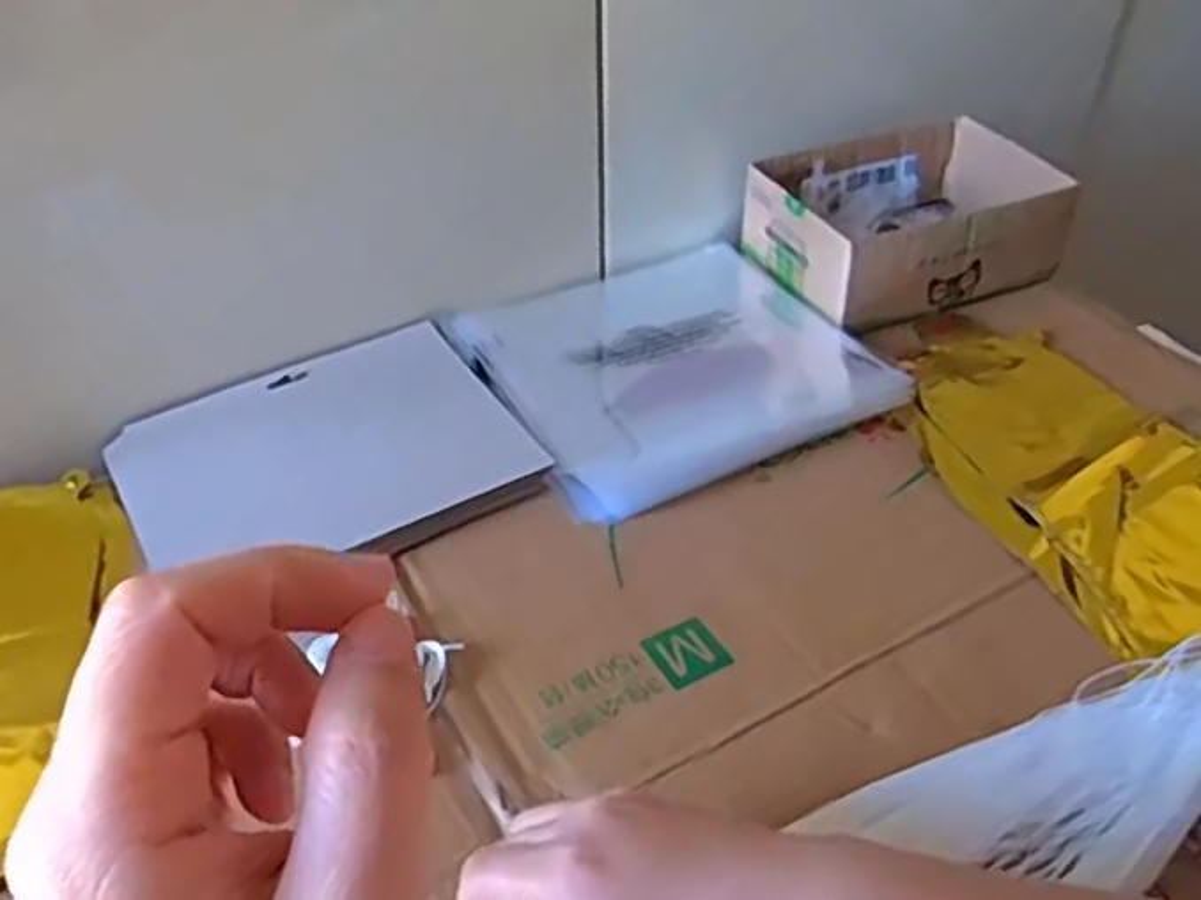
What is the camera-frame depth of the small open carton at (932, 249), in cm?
75.8
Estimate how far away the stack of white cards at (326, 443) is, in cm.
60.4
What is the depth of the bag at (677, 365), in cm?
67.6
